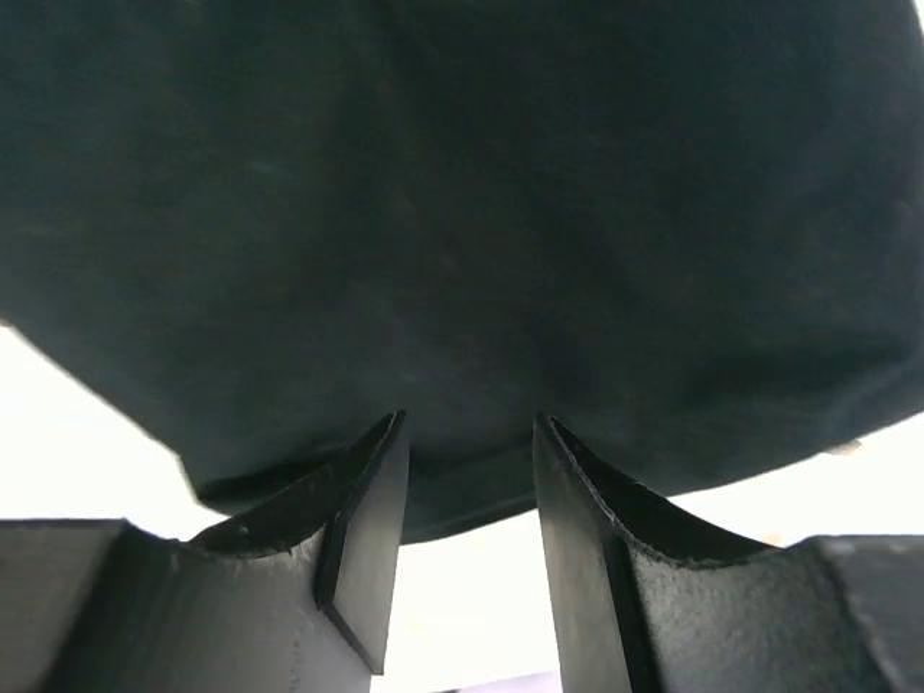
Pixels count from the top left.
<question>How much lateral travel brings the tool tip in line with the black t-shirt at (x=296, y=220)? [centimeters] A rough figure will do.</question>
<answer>4 cm left</answer>
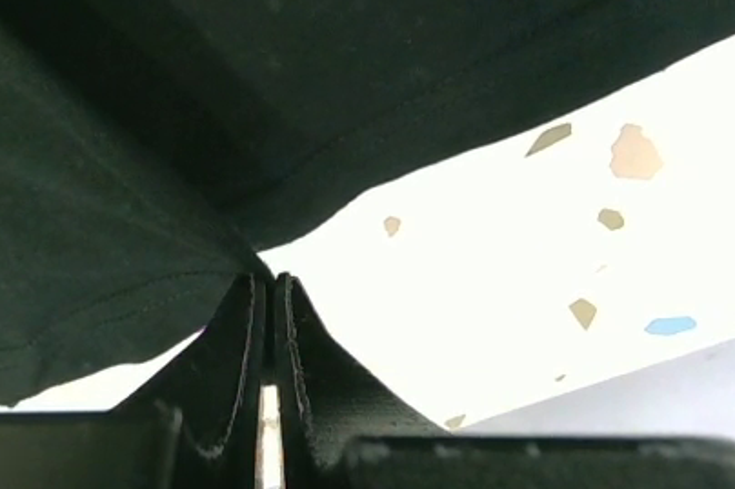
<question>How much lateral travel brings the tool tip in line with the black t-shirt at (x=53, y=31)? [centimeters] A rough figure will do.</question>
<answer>4 cm left</answer>
